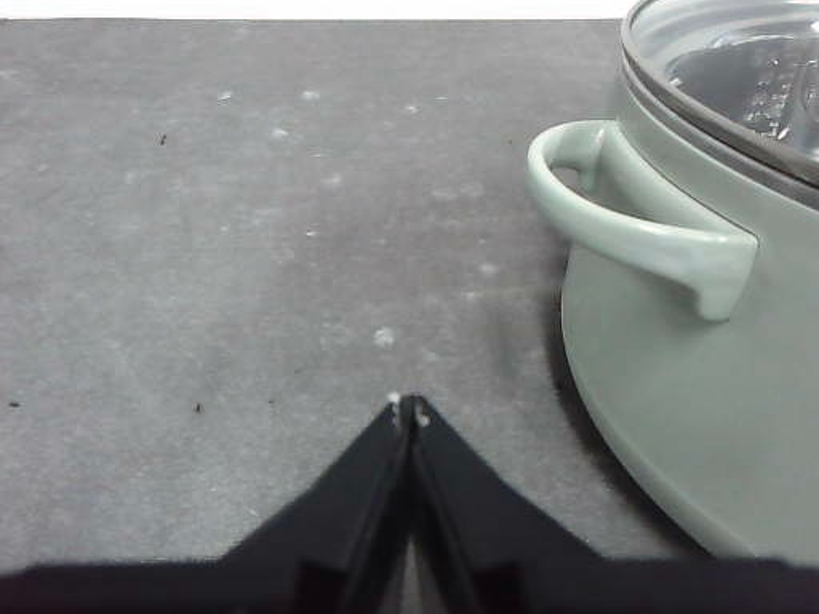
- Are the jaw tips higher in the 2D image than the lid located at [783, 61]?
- No.
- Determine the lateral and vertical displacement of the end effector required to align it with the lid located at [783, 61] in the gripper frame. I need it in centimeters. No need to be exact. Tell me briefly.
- It's 16 centimeters right and 5 centimeters up.
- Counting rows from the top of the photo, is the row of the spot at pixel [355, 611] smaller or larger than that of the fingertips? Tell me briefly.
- The row number is larger for the spot at pixel [355, 611].
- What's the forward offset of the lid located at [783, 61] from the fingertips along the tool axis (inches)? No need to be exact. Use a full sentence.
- Projected onto the approach axis, the distance from the fingertips to the lid located at [783, 61] comes to 8 inches.
